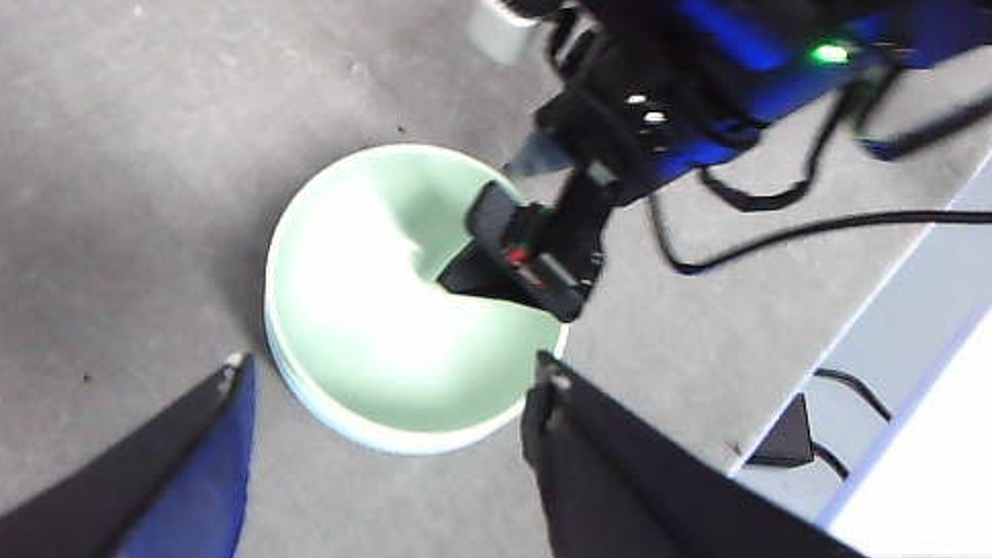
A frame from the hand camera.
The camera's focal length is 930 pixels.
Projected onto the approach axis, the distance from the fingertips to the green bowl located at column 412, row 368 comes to 28 cm.
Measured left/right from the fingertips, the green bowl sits 1 cm to the right.
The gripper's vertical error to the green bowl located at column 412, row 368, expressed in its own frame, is 17 cm down.
